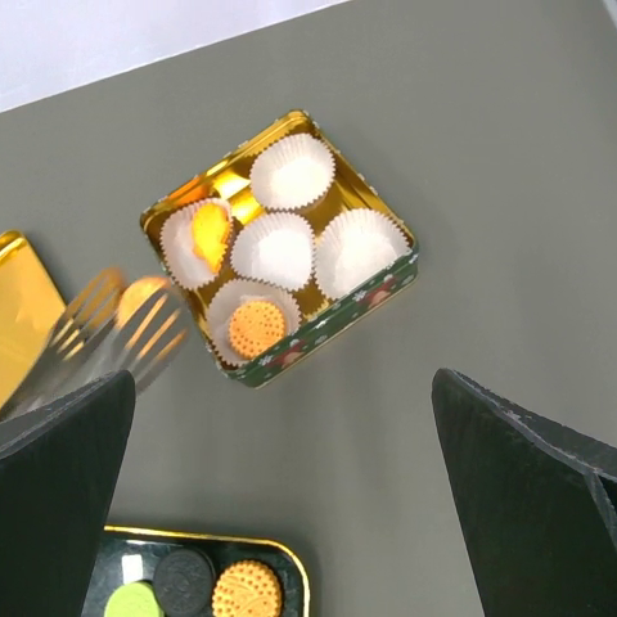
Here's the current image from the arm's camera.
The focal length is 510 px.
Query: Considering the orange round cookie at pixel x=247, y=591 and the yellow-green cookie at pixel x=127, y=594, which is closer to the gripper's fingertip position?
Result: the orange round cookie
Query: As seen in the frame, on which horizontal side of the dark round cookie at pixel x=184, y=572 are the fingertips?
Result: right
